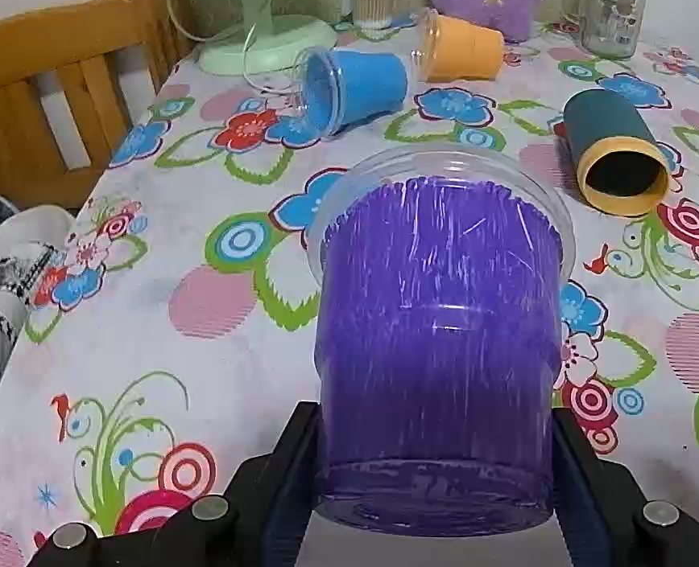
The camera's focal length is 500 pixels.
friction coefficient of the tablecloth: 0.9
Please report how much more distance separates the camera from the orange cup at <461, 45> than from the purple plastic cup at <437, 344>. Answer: Approximately 33.2 centimeters.
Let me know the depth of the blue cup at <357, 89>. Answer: Roughly 37.2 centimeters from the viewpoint.
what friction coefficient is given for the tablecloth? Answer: the tablecloth's friction coefficient is given as 0.9.
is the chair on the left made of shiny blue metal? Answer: no, it's brown wood
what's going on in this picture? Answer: a black gripper is around a clear container with purple contents over a table with a flowery cloth, with a few colorful cups lying further back.
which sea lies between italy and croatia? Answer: the adriatic sea lies between italy and croatia.
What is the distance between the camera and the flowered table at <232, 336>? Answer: Its depth is about 27.0 centimeters.
